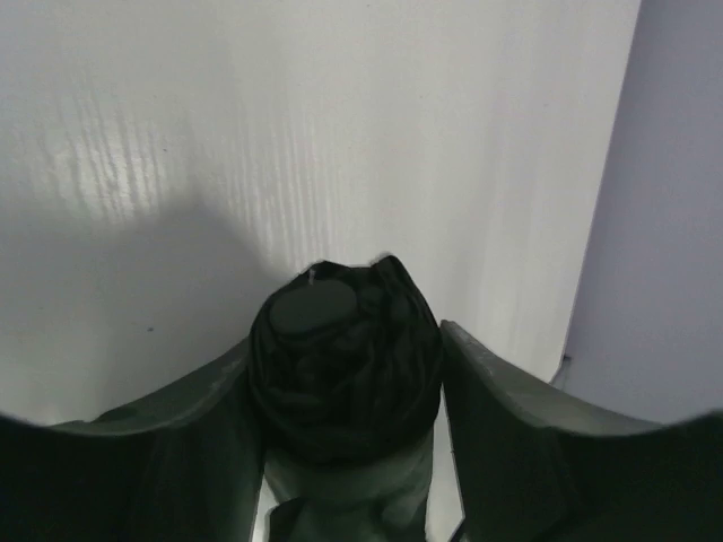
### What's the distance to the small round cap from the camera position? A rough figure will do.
5 inches

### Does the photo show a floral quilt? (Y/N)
N

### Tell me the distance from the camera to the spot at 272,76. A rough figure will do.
6 inches

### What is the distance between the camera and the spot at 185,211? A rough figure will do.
5 inches

